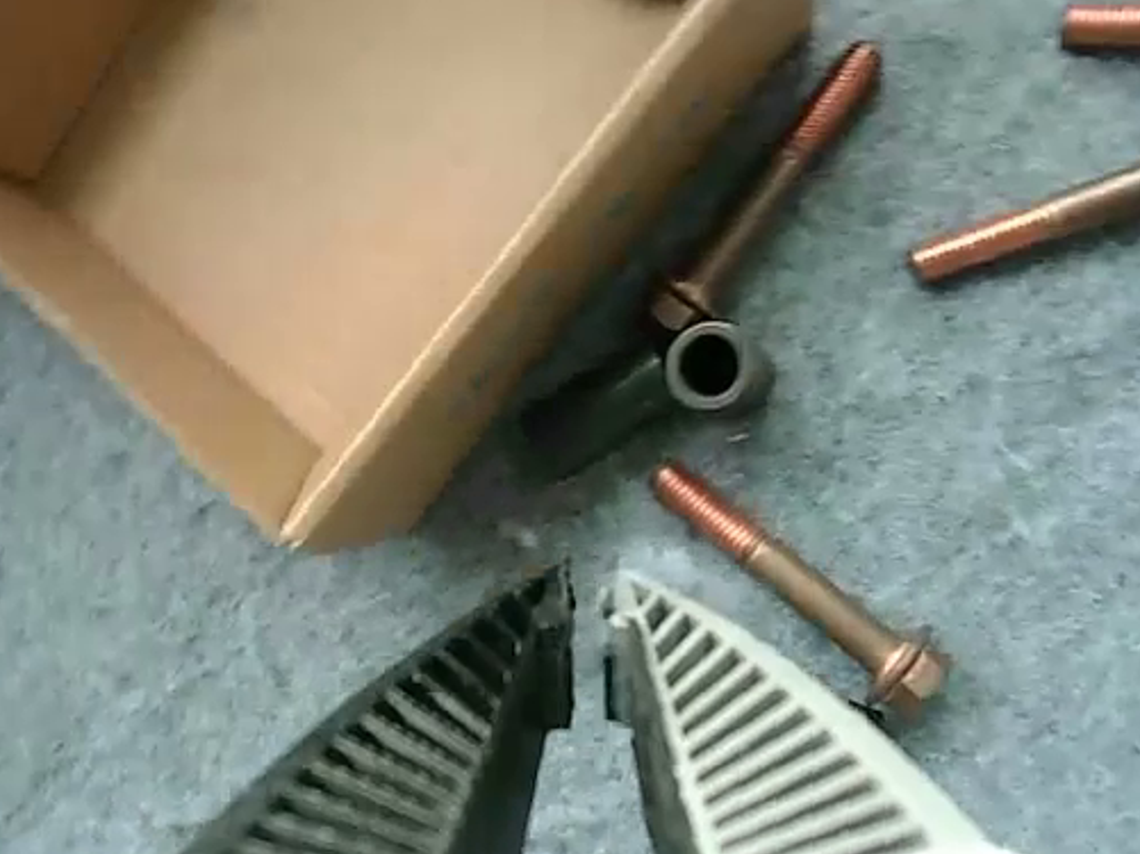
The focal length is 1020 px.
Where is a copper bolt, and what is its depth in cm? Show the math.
Position in the image: (688, 299)
Endpoints: (667, 329), (880, 55)
Size in the image = √((880 - 667)² + (329 - 55)²) = 347 px
Real size ≈ 7.4 cm
Distance from the camera = focal length · real size / size in the image = 1020 · 7.4 / 347 = 21.8 cm
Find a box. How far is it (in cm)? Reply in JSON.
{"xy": [303, 151], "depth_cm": 25.6}
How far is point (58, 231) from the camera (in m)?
0.26
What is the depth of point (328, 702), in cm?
25.4
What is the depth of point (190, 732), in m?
0.26
